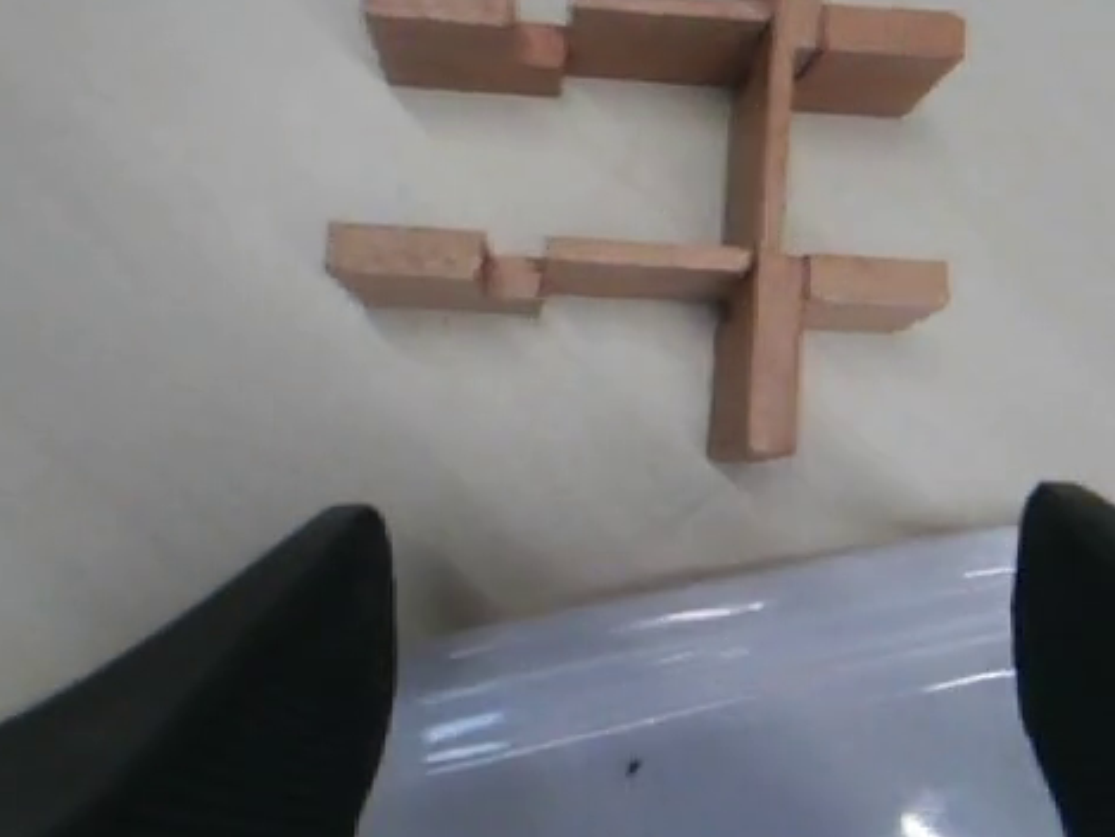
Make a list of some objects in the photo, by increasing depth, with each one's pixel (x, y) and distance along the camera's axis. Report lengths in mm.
- brown wooden block: [379, 265]; 133 mm
- brown wooden block: [759, 334]; 139 mm
- brown wooden block: [842, 291]; 141 mm
- brown wooden block: [586, 267]; 143 mm
- brown wooden block: [512, 284]; 144 mm
- brown wooden block: [761, 112]; 148 mm
- brown wooden block: [866, 60]; 149 mm

